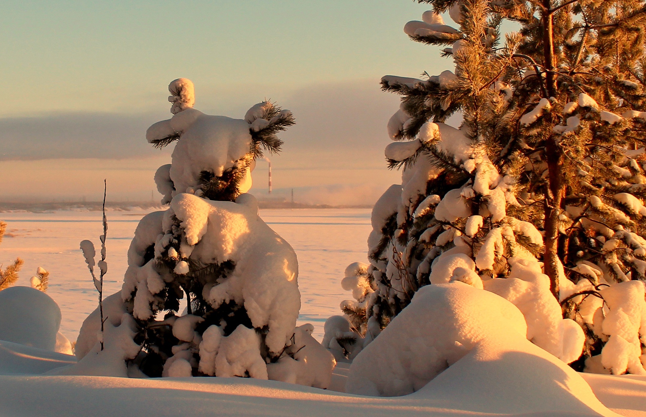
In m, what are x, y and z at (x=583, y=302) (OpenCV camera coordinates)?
(3.02, 1.06, 9.35)

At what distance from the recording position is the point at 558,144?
28.8ft

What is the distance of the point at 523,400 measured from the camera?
5.34 m

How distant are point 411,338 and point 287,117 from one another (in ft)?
8.35

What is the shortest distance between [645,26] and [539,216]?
3147 millimetres

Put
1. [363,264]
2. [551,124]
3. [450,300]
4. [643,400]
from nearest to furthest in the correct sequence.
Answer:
1. [450,300]
2. [643,400]
3. [551,124]
4. [363,264]

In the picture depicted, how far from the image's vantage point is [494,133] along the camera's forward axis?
872cm

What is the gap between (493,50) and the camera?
8.72m

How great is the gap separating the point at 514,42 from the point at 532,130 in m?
1.77

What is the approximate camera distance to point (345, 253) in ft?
126

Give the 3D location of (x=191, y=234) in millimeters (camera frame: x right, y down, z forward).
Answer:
(-1246, 234, 6964)

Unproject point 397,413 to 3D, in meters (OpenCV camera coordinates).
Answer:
(0.40, 1.15, 4.47)

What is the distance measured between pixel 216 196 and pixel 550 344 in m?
3.52

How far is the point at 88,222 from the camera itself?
76.3m

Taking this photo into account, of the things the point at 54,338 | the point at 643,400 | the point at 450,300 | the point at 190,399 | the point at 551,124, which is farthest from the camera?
the point at 54,338

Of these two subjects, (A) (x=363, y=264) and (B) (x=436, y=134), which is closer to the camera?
(B) (x=436, y=134)

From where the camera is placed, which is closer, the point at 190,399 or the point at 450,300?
the point at 190,399

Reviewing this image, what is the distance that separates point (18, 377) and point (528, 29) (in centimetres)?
807

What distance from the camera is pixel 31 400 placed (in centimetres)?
390

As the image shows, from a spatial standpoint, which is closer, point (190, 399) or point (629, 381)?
point (190, 399)

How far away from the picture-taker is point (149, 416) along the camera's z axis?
3860mm

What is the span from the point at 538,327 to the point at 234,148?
3.39m

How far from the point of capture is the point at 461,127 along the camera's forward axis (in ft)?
28.5
